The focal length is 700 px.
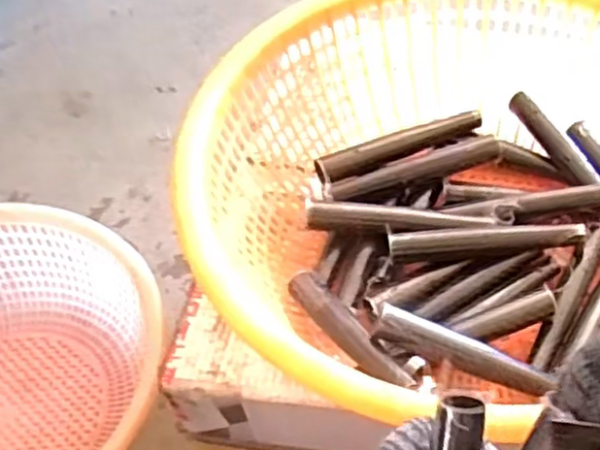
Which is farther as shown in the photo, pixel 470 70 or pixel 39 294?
pixel 39 294

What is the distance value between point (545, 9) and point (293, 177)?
0.251m

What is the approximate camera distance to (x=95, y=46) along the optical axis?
1.239 meters

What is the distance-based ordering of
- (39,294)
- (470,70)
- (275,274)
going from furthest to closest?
(39,294) > (470,70) > (275,274)

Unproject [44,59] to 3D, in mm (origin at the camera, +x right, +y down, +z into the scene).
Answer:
(-379, -246, 1229)

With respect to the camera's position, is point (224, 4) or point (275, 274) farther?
point (224, 4)

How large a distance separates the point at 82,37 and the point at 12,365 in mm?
592

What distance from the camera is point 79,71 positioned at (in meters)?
1.205

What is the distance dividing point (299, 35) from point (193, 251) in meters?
0.217

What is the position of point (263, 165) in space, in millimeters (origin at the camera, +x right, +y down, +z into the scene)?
(-24, -43, 558)

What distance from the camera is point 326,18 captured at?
0.575m

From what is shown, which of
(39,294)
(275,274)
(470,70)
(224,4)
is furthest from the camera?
(224,4)

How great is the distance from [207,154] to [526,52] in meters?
0.295

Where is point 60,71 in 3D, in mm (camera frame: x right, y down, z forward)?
(-351, -227, 1210)

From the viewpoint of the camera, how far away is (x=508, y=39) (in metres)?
0.601

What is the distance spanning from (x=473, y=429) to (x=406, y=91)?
448 mm

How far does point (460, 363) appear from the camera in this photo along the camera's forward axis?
0.427 meters

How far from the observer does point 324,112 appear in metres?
0.606

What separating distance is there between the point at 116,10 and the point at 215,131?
878 millimetres

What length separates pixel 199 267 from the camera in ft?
1.384

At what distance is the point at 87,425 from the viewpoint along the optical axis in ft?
2.732

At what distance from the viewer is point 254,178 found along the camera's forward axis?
54.8 centimetres
